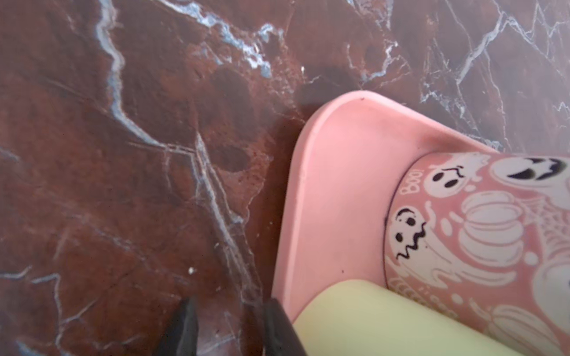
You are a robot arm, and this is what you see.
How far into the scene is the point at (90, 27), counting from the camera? 7.4 centimeters
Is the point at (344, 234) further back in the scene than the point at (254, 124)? Yes
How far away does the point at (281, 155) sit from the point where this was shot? 11.9 centimeters
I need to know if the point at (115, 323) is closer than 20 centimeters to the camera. Yes
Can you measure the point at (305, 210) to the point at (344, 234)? 2.5 centimeters
